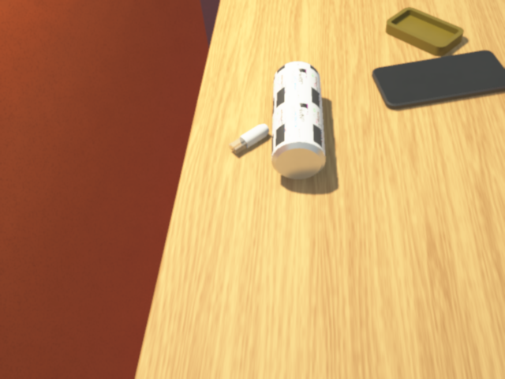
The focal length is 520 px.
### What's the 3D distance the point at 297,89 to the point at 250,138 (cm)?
7.2

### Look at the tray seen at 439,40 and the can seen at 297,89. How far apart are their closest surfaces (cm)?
15.1

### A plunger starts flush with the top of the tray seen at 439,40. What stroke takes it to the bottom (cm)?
0.8

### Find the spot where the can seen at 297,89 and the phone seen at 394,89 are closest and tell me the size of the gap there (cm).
7.0

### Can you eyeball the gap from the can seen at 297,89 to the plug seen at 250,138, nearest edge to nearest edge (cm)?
0.9

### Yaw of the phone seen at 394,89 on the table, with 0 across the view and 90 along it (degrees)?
8

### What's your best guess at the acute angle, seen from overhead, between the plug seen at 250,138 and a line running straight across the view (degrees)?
38

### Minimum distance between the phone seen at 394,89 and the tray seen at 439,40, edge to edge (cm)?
1.0

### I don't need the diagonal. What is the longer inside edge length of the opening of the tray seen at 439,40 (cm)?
7.7

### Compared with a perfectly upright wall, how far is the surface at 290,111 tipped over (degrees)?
76

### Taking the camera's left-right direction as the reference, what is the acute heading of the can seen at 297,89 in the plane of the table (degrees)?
88

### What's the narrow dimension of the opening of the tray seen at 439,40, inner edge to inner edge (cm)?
4.0

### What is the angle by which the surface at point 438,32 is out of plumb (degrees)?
89

